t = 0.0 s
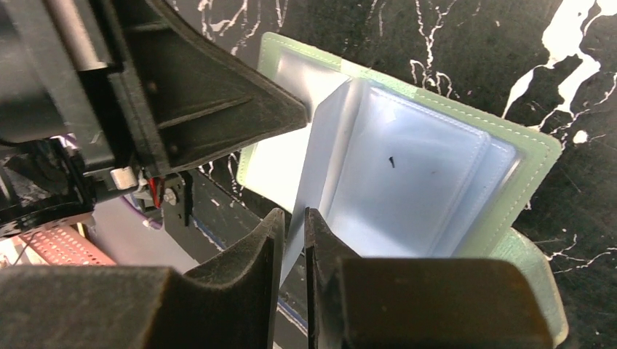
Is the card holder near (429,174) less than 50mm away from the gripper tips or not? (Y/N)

N

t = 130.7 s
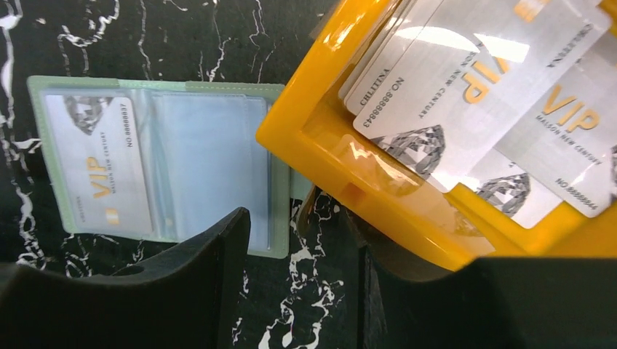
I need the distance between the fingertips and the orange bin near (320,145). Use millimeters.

61mm

